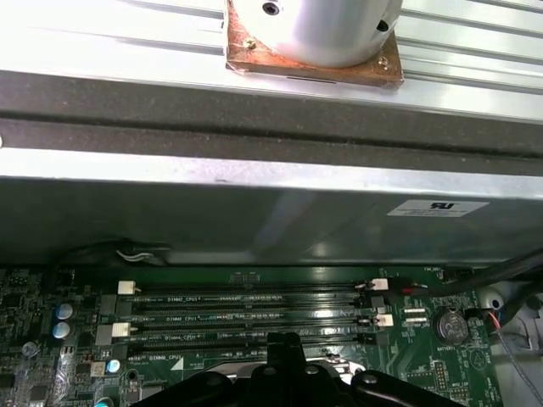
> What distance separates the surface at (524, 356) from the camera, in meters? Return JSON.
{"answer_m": 0.238}
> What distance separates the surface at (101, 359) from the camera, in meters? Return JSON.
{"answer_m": 0.173}
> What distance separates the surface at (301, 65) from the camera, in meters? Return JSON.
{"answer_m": 0.276}
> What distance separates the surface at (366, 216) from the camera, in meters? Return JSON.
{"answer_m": 0.124}
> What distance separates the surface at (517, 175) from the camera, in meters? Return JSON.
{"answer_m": 0.073}
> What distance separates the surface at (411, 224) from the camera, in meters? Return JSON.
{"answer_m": 0.133}
